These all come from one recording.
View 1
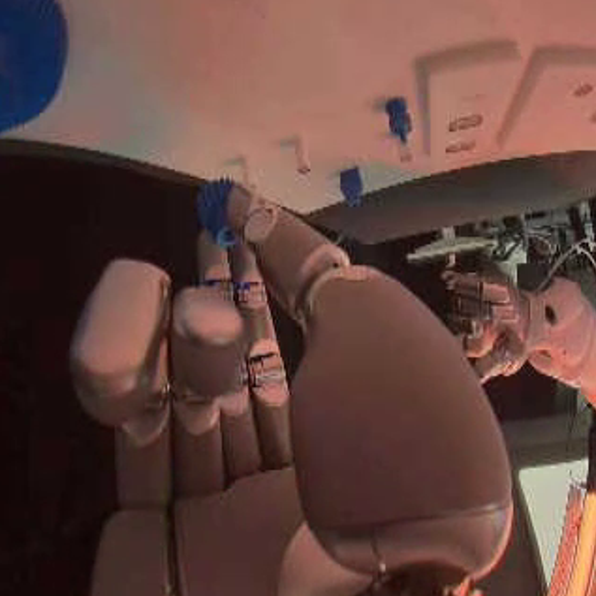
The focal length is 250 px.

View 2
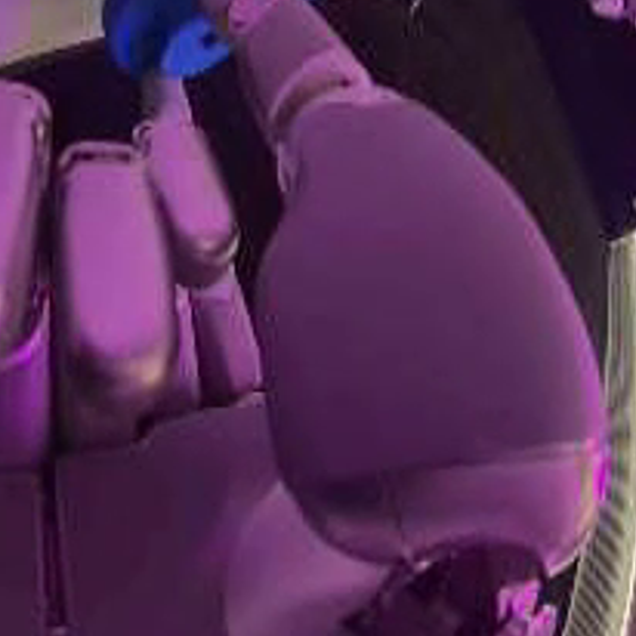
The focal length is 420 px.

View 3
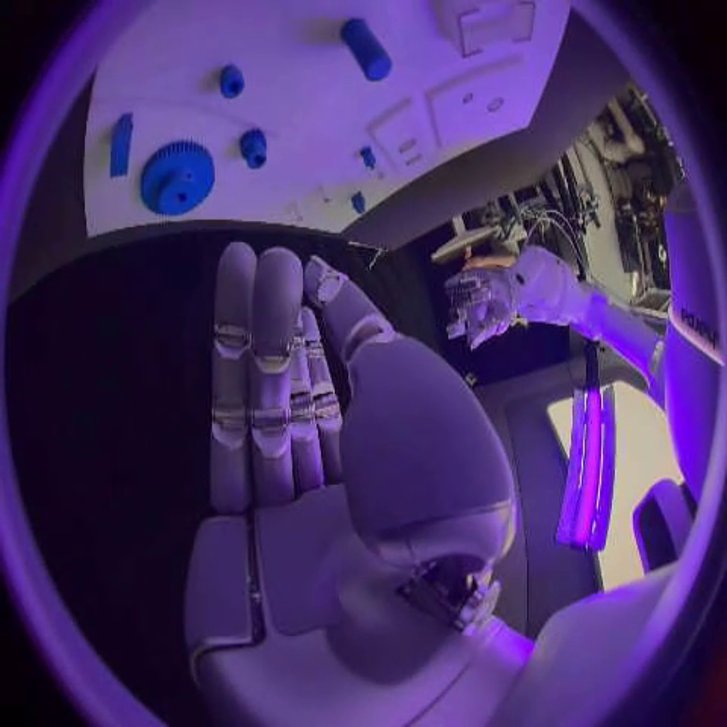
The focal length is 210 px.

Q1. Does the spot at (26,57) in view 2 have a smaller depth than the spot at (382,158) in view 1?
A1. Yes.

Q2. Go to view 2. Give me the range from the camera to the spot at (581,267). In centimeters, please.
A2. 183.4

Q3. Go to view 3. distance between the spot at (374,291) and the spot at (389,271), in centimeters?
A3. 36.0

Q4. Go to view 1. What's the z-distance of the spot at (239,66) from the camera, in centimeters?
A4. 9.2

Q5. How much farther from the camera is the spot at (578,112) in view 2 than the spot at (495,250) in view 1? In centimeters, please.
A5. 98.5

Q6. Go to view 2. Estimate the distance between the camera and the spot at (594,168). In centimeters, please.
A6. 229.8

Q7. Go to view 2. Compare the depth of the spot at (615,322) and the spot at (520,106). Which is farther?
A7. spot at (615,322)

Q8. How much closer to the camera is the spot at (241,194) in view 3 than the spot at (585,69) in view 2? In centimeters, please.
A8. 185.9

